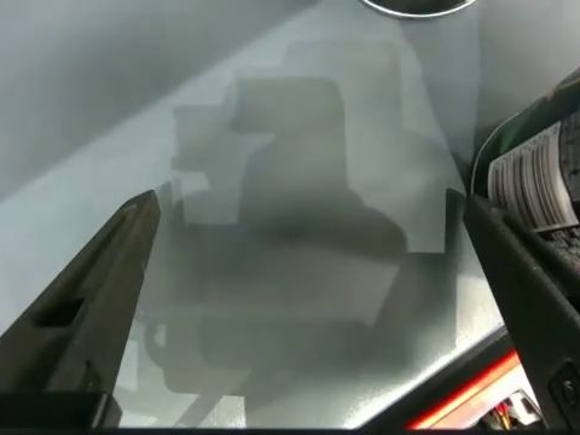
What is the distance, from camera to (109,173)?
14.8 centimetres

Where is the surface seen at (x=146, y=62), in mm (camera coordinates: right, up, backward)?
(-57, 61, -156)

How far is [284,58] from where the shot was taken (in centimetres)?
15.2

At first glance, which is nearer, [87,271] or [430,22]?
[87,271]

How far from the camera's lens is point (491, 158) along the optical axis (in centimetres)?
12.9

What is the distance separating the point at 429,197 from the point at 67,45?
0.510ft

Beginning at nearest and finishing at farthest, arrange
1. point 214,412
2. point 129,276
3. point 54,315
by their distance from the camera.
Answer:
1. point 54,315
2. point 129,276
3. point 214,412

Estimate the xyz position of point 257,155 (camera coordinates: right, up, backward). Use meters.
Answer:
(-0.012, 0.023, -0.146)

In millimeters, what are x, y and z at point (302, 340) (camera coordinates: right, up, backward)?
(4, -42, -132)

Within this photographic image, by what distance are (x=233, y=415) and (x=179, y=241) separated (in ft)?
0.204

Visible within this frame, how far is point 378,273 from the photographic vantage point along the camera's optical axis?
0.135 m

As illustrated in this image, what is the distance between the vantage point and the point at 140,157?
0.149 metres

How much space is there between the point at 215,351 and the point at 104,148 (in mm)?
87

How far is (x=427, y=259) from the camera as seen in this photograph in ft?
0.442

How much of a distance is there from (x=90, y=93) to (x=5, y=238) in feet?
0.211

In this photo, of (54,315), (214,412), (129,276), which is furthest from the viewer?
(214,412)

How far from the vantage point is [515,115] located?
0.129 m

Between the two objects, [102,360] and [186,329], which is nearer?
[102,360]

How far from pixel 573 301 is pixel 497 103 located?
0.271ft

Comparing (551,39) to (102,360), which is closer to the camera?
(102,360)

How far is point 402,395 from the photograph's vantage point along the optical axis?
4.99 inches

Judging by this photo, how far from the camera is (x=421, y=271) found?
0.134 metres

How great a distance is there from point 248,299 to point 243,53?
9.4cm
